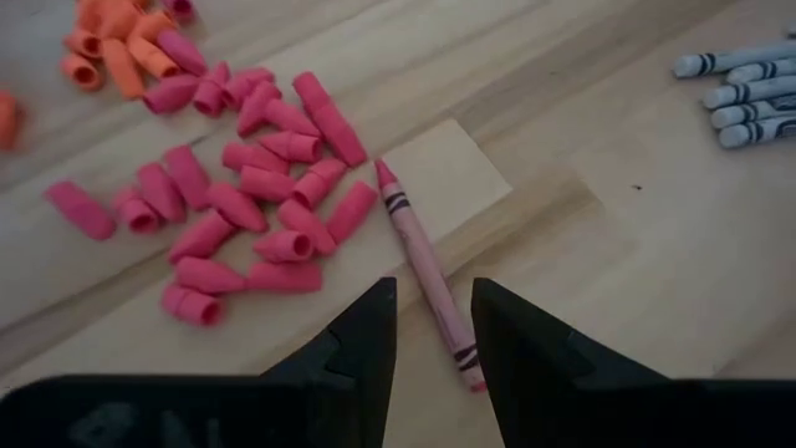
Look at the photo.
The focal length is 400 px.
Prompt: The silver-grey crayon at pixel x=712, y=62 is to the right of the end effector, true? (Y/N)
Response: Y.

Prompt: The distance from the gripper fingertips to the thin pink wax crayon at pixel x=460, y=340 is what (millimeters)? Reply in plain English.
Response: Straight-line range from the fingertips to the thin pink wax crayon at pixel x=460, y=340: 36 millimeters.

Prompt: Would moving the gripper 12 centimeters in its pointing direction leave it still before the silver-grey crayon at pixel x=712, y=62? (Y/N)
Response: N.

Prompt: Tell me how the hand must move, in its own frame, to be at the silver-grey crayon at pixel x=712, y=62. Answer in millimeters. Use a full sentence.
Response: Using the gripper's own axes, the move from the fingertips to the silver-grey crayon at pixel x=712, y=62 is 127 millimeters to the right, 64 millimeters up and 94 millimeters forward.

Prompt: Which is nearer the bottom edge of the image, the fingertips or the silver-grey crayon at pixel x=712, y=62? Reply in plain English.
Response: The fingertips are nearer the bottom of the image than the silver-grey crayon at pixel x=712, y=62.

